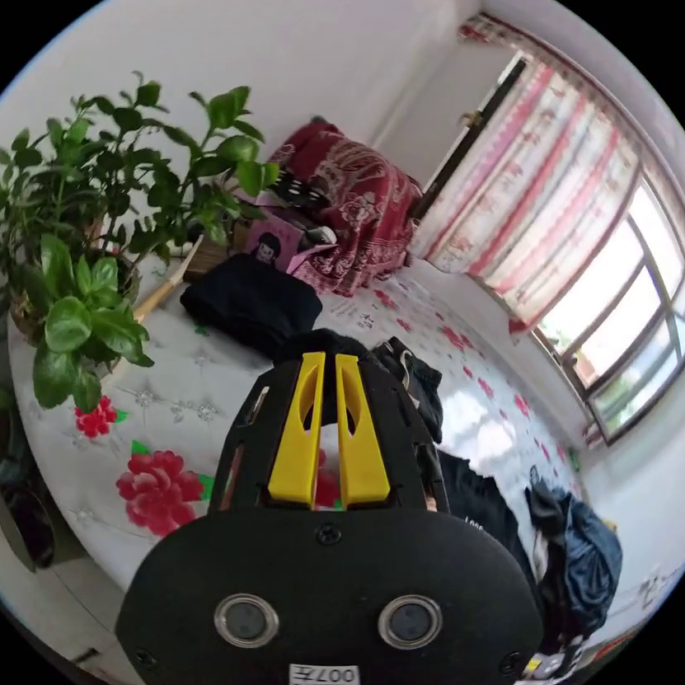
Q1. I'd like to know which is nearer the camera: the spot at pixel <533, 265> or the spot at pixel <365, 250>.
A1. The spot at pixel <365, 250>

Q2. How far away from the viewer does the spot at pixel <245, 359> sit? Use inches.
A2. 17.9 inches

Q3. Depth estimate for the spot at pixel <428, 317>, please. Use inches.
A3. 49.3 inches

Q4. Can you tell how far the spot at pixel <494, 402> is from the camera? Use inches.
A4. 38.8 inches

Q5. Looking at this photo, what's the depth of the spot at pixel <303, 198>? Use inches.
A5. 25.9 inches

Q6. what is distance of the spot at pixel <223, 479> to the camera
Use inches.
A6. 2.3 inches

